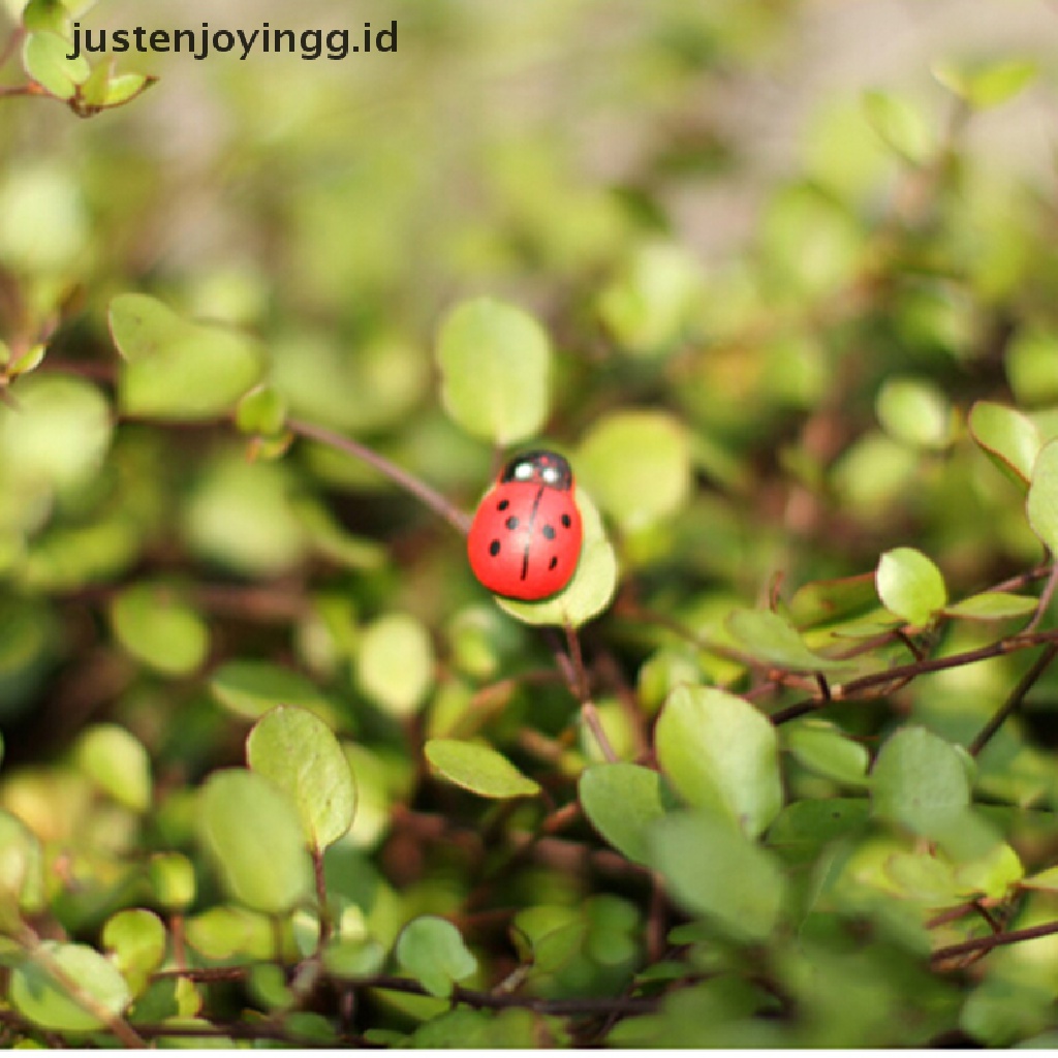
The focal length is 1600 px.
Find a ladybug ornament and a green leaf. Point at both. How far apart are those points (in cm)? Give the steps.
Ladybug ornament: pixel (527, 529), depth ≈ 14.0 cm
Green leaf: pixel (720, 755), depth ≈ 12.3 cm
Difference in the image plane ≈ 2.3 cm
Depth difference = 14.0 - 12.3 = 1.7 cm
Total distance = sqrt(difference in the image plane^2 + depth difference^2) = sqrt(2.3^2 + 1.7^2) = 2.9 cm
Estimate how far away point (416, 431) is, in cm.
19.9
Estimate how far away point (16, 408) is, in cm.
14.8
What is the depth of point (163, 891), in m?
0.14
